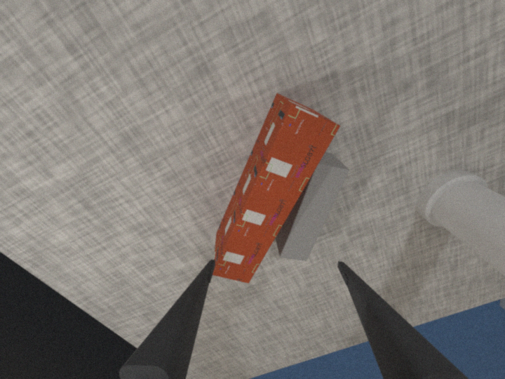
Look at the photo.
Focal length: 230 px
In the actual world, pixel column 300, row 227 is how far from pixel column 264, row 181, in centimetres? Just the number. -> 10
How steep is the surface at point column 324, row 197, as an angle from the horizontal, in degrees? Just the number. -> 0
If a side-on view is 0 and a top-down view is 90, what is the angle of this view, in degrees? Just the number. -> 61
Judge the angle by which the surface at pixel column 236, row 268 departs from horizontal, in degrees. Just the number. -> 0
